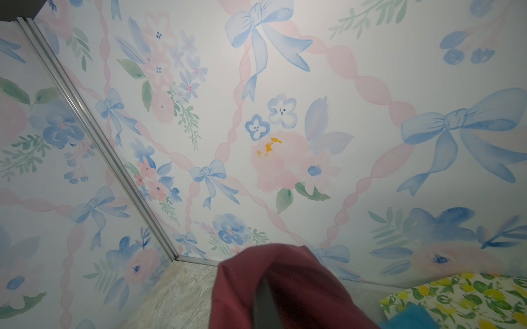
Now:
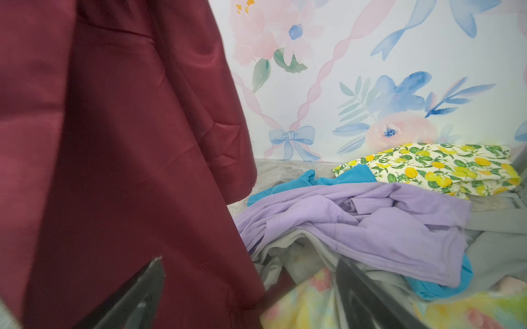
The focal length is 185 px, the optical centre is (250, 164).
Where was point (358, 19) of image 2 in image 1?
[376, 163]
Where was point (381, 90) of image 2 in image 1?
[418, 220]
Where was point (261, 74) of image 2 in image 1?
[284, 200]
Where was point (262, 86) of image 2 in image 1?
[286, 209]
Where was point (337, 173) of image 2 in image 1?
[387, 312]
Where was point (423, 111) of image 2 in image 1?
[476, 242]
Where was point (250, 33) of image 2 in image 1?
[271, 170]
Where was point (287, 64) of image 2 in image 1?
[310, 194]
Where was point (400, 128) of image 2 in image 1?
[452, 256]
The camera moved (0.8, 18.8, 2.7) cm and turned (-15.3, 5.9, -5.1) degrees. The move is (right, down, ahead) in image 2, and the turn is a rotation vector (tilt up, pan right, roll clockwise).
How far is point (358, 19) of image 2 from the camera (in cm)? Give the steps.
Same point in image 1: (376, 163)
Lens distortion: small, but non-square pixels can throw off triangulation
Depth by eye ≈ 36.5 cm
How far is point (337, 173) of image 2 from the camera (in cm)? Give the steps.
Same point in image 1: (387, 312)
Lens distortion: small, but non-square pixels can throw off triangulation
Depth by eye ≈ 48.7 cm
